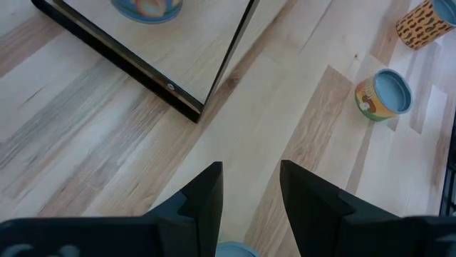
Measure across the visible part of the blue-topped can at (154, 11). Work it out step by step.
Actual size ≈ 5.3 cm
Opposite edges: (120, 11), (179, 11)
Apparent size = 179 - 120 = 59 px
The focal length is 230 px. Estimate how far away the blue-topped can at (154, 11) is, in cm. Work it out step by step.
Distance from the camera = focal length · actual size / apparent size = 230 · 5.3 / 59 = 20.7 cm
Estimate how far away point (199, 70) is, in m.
0.21
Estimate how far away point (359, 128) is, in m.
0.31
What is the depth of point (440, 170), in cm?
33.2
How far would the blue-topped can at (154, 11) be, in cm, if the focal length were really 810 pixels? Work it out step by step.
Distance from the camera = focal length · actual size / apparent size = 810 · 5.3 / 59 = 72.8 cm
